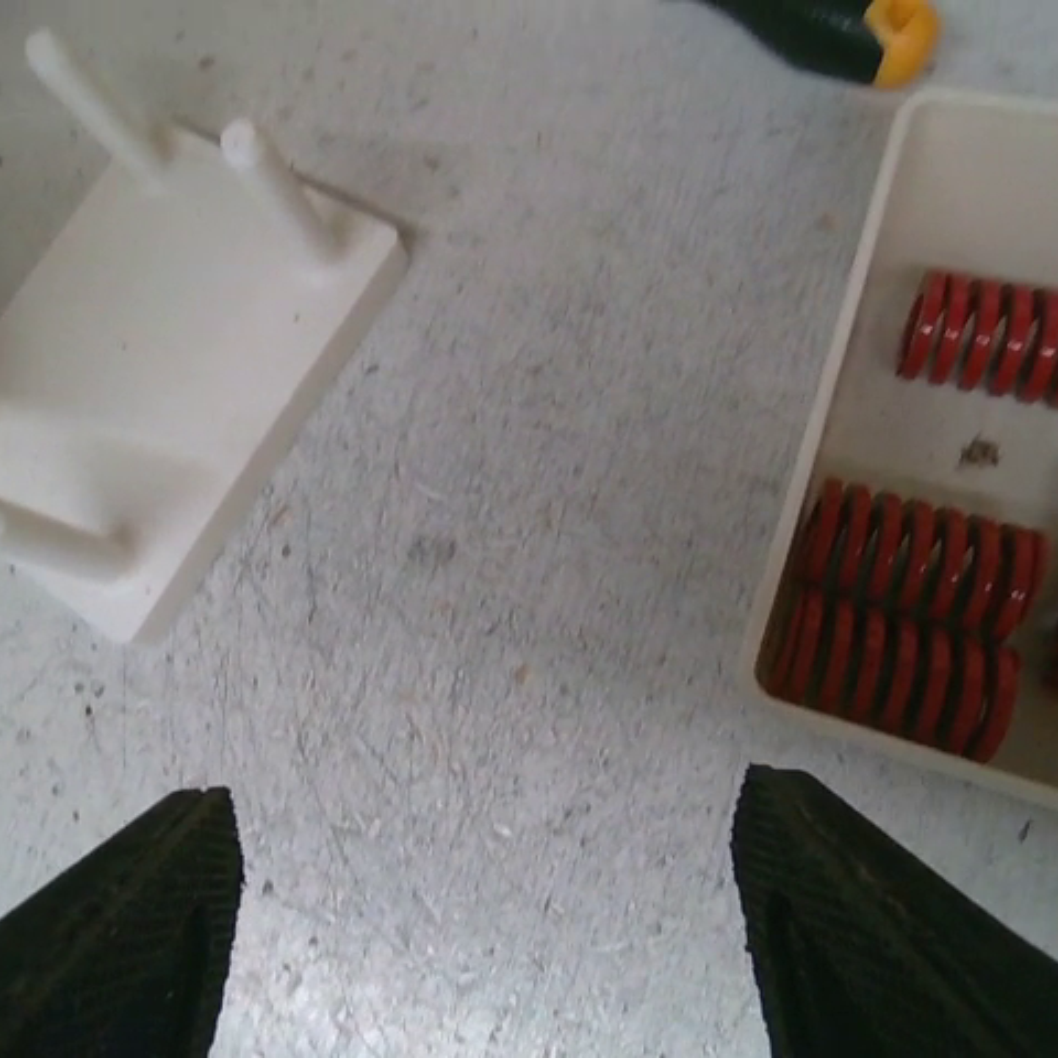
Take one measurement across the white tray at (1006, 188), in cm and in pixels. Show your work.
Real span ≈ 14.6 cm
Edges: (958, 93), (958, 776)
Span in pixels = 776 - 93 = 683 px
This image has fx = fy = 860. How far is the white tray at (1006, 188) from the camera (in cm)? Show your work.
Depth = focal length * real span / span in pixels = 860 * 14.6 / 683 = 18.4 cm
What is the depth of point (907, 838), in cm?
21.2
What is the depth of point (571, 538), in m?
0.25
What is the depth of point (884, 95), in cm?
26.3
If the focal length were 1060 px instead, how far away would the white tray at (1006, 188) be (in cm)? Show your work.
Depth = focal length * real span / span in pixels = 1060 * 14.6 / 683 = 22.7 cm
